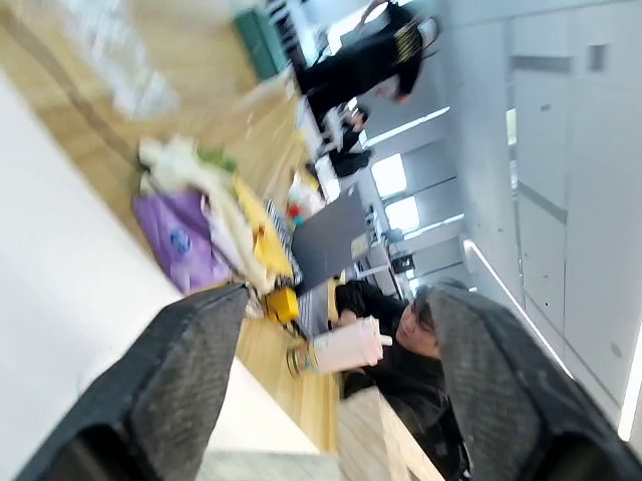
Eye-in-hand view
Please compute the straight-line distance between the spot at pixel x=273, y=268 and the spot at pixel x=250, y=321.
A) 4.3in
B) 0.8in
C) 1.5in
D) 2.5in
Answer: A
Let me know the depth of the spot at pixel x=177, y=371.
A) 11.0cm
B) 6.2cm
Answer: B
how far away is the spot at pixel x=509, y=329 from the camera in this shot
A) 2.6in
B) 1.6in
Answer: A
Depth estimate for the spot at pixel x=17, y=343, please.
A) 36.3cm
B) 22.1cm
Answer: B
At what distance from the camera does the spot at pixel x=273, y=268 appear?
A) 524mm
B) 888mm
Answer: A
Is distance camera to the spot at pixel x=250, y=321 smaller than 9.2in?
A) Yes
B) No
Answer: B
